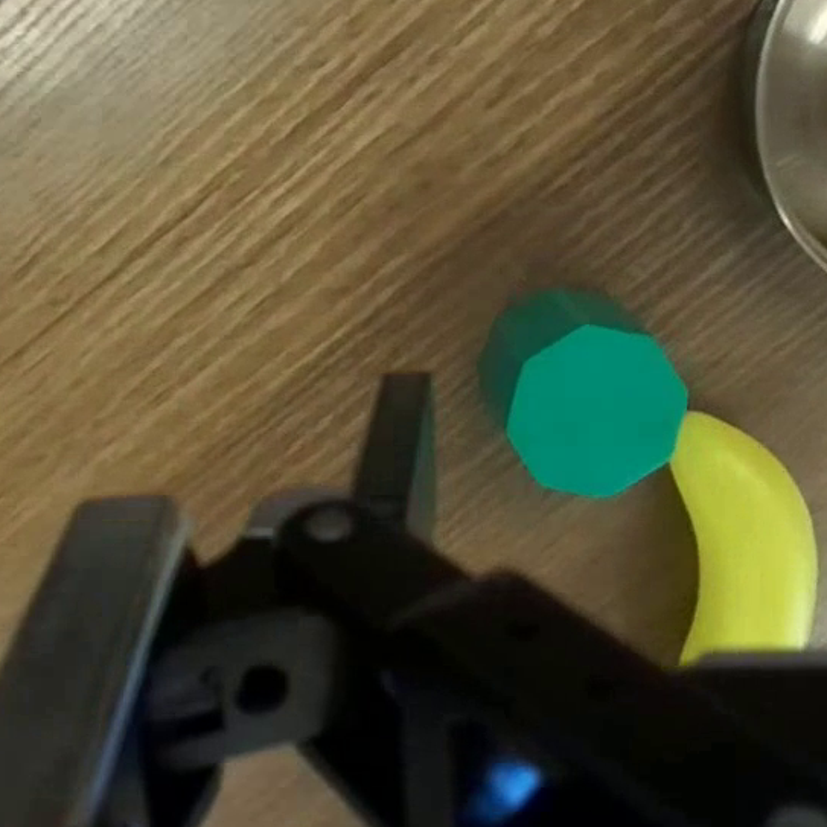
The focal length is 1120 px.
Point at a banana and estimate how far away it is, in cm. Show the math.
Location: (756, 547)
Edge pixels: (694, 537), (814, 530)
Size in the image = sqrt((814 - 694)^2 + (537 - 530)^2) = 120 px
Actual size ≈ 3.0 cm
Distance from the camera = focal length * actual size / size in the image = 1120 * 3.0 / 120 = 28.0 cm
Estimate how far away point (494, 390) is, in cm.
26.6
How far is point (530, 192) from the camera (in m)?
0.280
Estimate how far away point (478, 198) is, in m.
0.279
